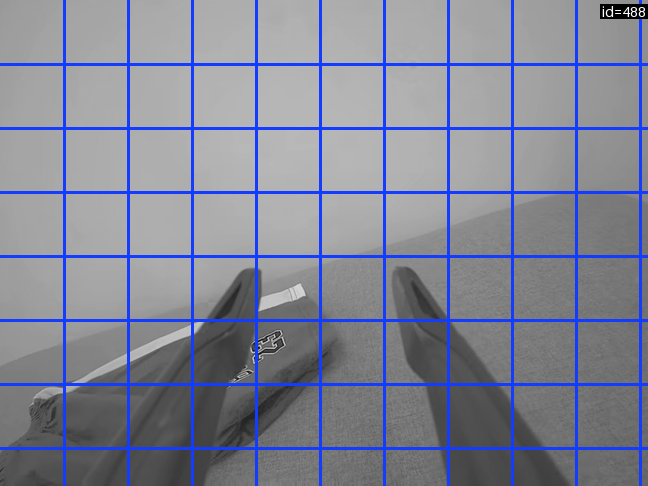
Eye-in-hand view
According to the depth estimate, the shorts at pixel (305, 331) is 11.4in from the camera.
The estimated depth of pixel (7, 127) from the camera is 20.6in.
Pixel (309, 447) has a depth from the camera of 8.9in.
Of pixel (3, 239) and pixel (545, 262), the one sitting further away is pixel (3, 239).
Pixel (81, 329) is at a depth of 28.1in.
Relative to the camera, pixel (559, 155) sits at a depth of 21.3in.
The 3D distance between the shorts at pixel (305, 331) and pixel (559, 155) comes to 21.1in.
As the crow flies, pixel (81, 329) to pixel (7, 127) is 16.4in.
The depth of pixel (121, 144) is 21.2in.
